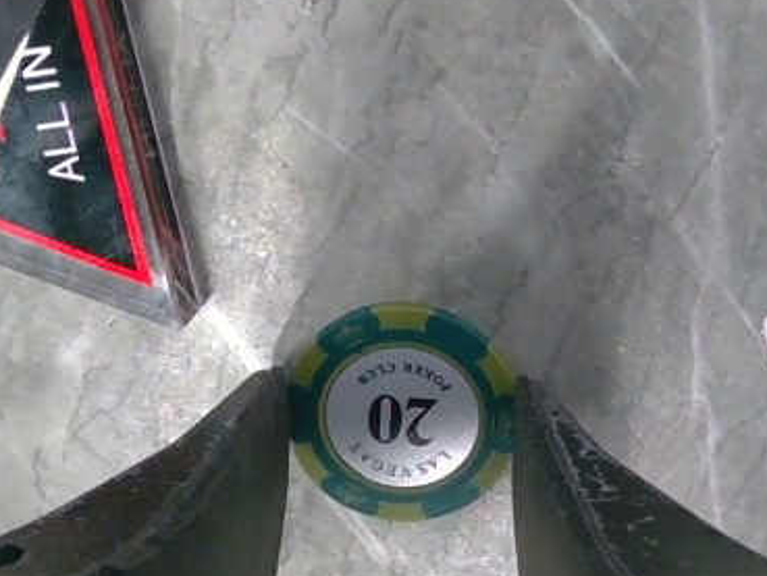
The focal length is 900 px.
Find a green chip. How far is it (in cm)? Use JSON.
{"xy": [404, 385], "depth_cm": 14.4}
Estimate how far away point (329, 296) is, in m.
0.15
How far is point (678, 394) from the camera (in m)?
0.15
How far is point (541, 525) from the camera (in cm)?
10.5
